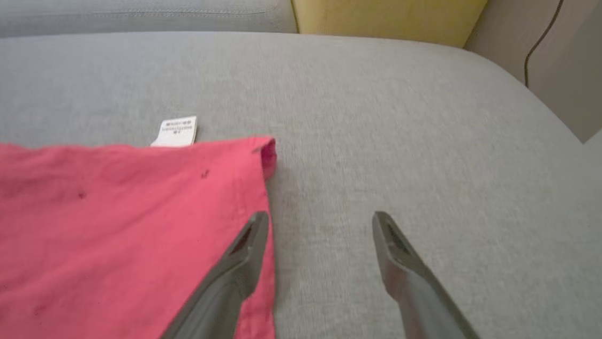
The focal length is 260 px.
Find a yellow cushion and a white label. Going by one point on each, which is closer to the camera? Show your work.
Yellow cushion: at (386, 9), depth ~ 42.0 cm
White label: at (176, 130), depth ~ 18.8 cm
Depths: 18.8 < 42.0
Closer to the camera: white label
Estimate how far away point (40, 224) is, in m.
0.14
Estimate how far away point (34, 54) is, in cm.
24.3
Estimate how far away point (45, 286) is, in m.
0.12
